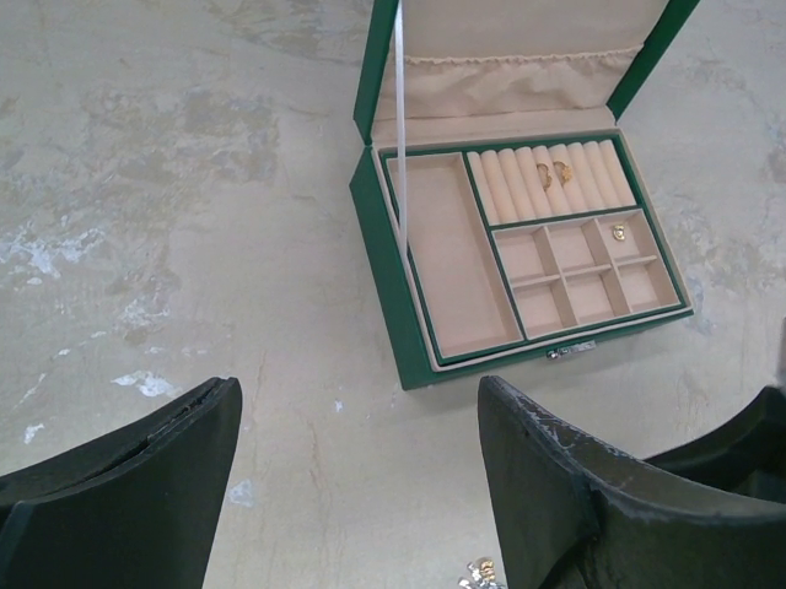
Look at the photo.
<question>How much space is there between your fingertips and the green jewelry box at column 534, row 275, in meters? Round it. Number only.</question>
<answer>0.28</answer>
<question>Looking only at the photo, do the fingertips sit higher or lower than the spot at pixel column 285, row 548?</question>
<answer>higher</answer>
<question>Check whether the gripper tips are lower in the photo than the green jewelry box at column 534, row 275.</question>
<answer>yes</answer>
